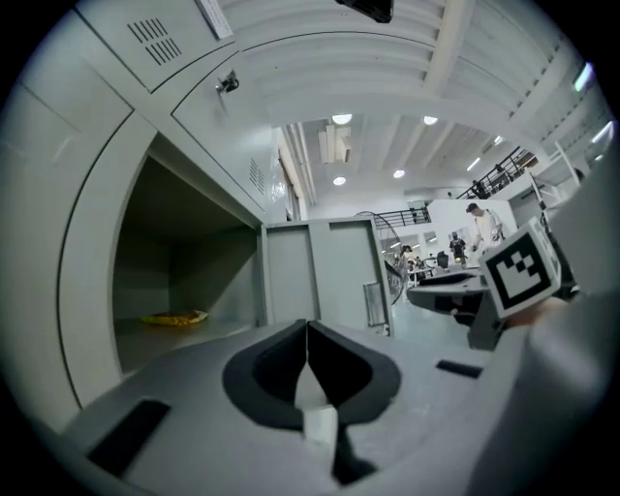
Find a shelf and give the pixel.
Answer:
(164,333)

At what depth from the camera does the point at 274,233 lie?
0.325 metres

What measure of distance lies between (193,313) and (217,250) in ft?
0.581

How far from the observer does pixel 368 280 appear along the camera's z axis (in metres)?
0.300

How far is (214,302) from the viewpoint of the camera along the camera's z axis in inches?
13.10

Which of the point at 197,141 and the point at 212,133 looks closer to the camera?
the point at 197,141

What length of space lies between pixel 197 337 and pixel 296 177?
514.4cm

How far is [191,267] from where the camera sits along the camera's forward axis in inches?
14.29

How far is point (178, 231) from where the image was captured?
0.939 feet

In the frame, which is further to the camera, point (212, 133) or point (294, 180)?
point (294, 180)

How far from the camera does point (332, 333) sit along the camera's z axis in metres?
0.081

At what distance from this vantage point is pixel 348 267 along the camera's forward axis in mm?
307

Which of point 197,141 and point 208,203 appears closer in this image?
point 197,141

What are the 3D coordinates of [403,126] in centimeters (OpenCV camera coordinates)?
(288.9, -367.9, 319.3)

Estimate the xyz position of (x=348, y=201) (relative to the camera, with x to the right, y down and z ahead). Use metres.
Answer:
(1.696, -1.929, 5.927)

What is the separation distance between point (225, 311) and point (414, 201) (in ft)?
23.994

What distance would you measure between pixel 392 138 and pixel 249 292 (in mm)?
5745

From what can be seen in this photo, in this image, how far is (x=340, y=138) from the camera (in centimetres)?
388.2
